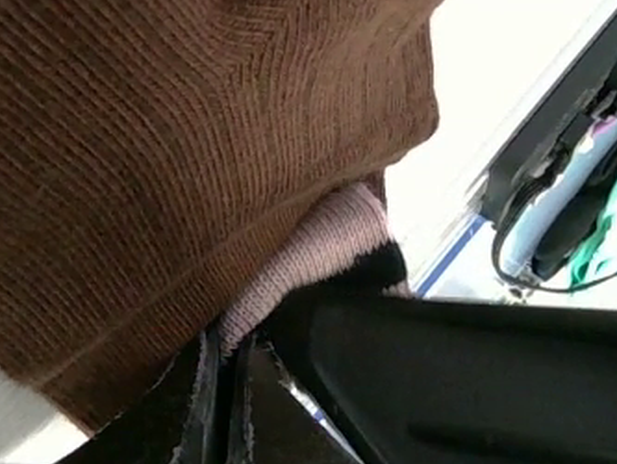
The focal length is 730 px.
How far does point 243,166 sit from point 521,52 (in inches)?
6.11

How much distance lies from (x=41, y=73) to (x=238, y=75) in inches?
1.12

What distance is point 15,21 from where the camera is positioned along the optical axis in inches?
2.50

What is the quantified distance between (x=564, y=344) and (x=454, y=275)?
0.237 meters

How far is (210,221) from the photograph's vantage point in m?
0.105

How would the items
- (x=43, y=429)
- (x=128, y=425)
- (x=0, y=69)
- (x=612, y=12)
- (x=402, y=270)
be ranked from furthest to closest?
(x=612, y=12), (x=402, y=270), (x=43, y=429), (x=128, y=425), (x=0, y=69)

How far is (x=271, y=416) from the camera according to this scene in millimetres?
94

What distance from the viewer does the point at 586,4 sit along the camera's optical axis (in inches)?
10.26

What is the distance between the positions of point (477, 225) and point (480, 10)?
7.07 inches

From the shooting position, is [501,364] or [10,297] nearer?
[10,297]

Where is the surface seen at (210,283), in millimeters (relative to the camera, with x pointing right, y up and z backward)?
(-17, -9, -124)

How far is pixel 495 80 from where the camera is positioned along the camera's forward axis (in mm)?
225

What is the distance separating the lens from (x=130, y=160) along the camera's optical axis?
0.278ft

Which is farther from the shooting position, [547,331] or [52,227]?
[547,331]

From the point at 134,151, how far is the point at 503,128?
0.703 feet

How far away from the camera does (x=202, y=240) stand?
106mm

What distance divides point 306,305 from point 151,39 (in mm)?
72

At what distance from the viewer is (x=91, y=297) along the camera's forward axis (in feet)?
0.305

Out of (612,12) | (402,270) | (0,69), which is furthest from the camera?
(612,12)

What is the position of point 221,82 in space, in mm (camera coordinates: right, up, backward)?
(-11, 18, -90)

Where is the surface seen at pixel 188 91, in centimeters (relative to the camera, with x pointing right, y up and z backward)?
(-1.4, 1.7, -8.6)

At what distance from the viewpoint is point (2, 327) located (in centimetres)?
8.4

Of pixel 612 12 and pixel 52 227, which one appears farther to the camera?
pixel 612 12
